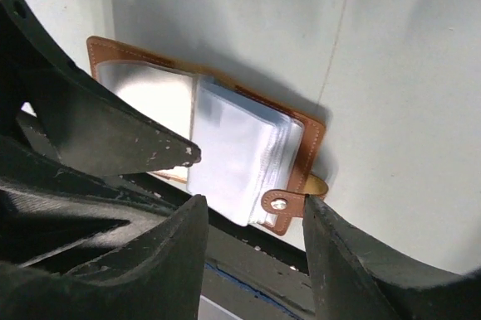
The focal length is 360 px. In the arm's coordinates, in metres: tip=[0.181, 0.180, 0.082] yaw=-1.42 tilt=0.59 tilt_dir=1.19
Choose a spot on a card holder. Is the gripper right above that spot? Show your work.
Card holder: pixel (283, 199)
Spot straight below the gripper: (315, 131)
Error right in the image ≈ -0.015 m
Error up in the image ≈ -0.053 m
Image right, in the arm's axes = (cos(yaw), sin(yaw)) = (cos(-1.42), sin(-1.42)) = (0.150, -0.989)
Image up, in the arm's axes = (-sin(yaw), cos(yaw)) = (0.989, 0.150)
Move = error right × image right + error up × image up = -0.015 × (0.150, -0.989) + (-0.053) × (0.989, 0.150) = (-0.055, 0.007) m
New position = tip + move = (0.181, 0.180) + (-0.055, 0.007) = (0.126, 0.187) m
Distance to move = √((-0.055)² + 0.007²) = 0.055 m
Lined up (within 0.02 m)? 0.055 ≥ 0.02, so no
